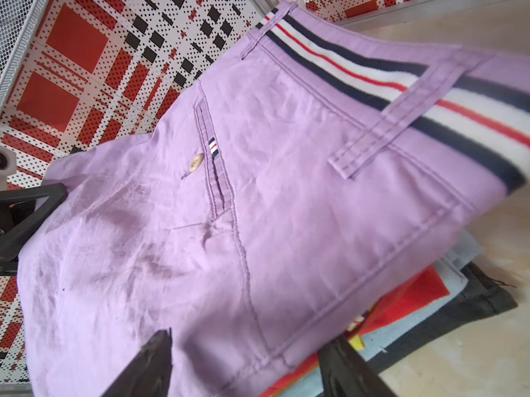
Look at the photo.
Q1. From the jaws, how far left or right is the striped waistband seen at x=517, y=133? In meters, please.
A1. Just about 0.076 metres right.

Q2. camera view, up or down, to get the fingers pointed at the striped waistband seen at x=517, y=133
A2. Move up in the image.

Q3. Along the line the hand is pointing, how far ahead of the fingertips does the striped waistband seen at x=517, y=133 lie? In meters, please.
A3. 0.006 metres or so.

